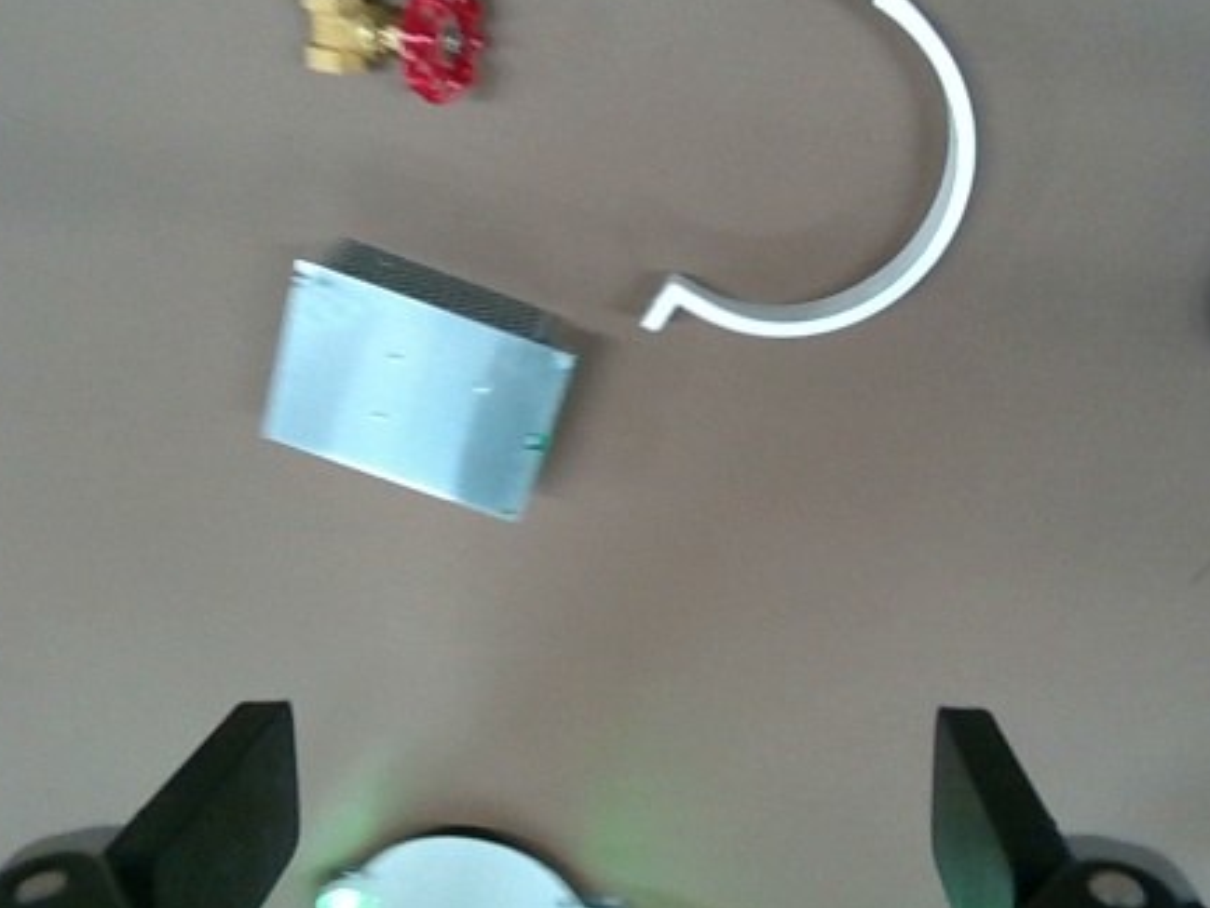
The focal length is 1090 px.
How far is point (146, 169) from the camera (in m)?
0.508
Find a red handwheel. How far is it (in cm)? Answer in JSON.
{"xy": [440, 23], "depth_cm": 43.3}
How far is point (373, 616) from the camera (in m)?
0.610
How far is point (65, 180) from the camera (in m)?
0.513
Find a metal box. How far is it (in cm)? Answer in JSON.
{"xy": [423, 378], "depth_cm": 50.4}
